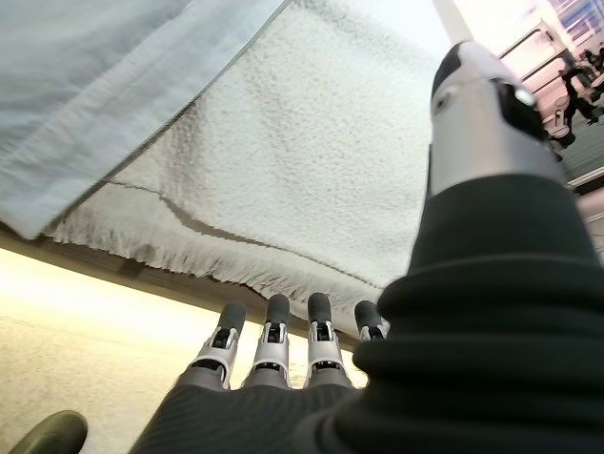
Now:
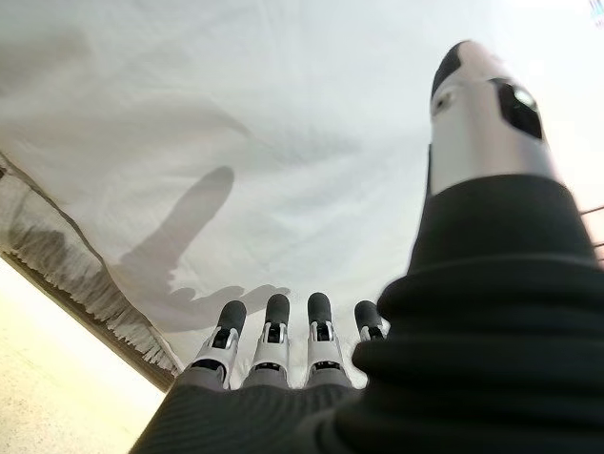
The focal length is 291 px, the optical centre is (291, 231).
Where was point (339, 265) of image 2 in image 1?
[168, 91]
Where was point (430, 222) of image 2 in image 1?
on the gripper
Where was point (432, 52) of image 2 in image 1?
out of view
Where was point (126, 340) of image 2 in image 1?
[30, 235]
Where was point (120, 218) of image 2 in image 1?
out of view
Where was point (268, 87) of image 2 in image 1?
out of view
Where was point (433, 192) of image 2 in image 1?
on the gripper
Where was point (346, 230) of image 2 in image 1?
[148, 47]
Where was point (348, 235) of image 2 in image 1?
[154, 53]
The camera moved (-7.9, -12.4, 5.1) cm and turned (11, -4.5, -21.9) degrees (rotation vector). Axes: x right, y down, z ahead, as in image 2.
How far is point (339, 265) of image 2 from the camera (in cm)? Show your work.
In image 1: (168, 91)
Lens distortion: small
Without the rotation = (168, 91) rotated by (-11, 4.5, 21.9) degrees = (247, 129)
Disparity in y = 129 - 265 = -136 px
Pixels from centre = 129 - 231 = -102 px
Depth = (focal length · move down - pixels from centre · move ahead) / disparity = (291 · (-12.4) - (-102) · 5.1) / (-136) = (-3608.4 - (-520.2)) / (-136) = -3088.2 / (-136) = 22.7 cm
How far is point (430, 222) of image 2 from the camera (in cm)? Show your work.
In image 1: it moves with the camera, so can't triangulate
Depth by eye ≈ 6.2 cm
